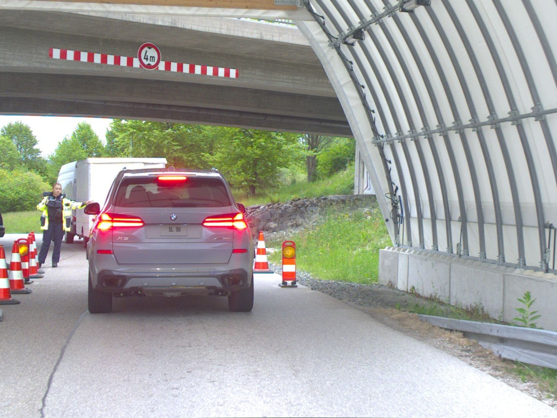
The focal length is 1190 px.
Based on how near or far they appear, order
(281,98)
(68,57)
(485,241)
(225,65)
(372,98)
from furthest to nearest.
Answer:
(281,98) > (225,65) > (68,57) > (372,98) > (485,241)

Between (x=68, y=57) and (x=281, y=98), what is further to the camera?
(x=281, y=98)

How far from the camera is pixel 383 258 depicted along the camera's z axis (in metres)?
23.2

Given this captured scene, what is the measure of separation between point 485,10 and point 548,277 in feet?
10.2

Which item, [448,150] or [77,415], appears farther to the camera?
[448,150]

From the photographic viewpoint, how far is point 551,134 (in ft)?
43.7

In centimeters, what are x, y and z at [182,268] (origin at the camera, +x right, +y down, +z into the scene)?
(-108, 66, 1335)

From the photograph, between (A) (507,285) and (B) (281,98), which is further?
(B) (281,98)

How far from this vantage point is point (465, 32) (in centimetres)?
1468

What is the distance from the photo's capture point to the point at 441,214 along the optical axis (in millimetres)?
18133

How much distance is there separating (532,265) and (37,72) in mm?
19982

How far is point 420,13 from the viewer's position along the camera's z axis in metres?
15.3

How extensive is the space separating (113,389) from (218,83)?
31265 mm

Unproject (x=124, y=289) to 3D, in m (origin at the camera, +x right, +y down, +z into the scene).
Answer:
(-1.77, 0.92, 13.73)

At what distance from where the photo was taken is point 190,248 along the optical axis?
13448 millimetres

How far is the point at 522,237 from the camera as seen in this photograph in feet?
49.8

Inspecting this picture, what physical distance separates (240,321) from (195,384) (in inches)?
175

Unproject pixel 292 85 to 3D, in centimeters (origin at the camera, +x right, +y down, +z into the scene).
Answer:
(41, -366, 3562)

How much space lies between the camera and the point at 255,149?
57716 mm

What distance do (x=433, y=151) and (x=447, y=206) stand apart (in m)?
0.85

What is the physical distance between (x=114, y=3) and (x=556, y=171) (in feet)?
28.4

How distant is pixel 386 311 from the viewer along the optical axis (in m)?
15.6

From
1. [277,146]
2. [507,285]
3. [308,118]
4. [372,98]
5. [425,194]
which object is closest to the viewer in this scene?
[507,285]
